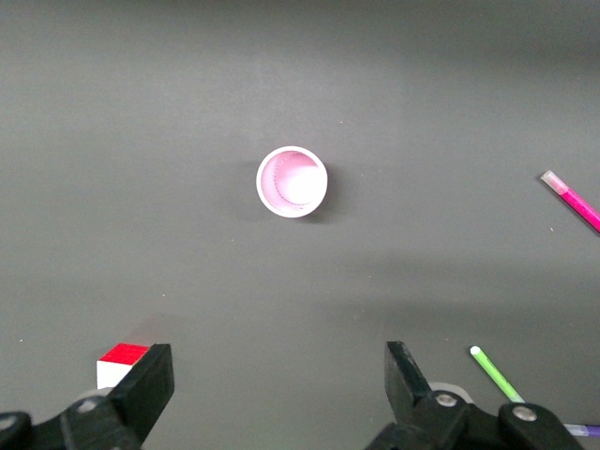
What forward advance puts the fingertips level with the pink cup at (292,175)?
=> 39.1 cm
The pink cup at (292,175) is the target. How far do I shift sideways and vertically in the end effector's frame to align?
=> 0.5 cm to the left; 10.8 cm up
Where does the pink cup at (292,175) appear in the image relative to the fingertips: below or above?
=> above
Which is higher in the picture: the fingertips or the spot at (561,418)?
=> the fingertips
